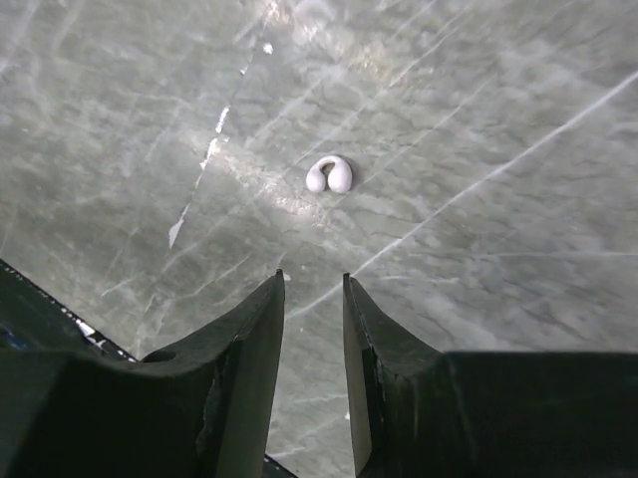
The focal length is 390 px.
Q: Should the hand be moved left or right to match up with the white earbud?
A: Right
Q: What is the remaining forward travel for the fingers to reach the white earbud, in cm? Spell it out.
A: Nine centimetres
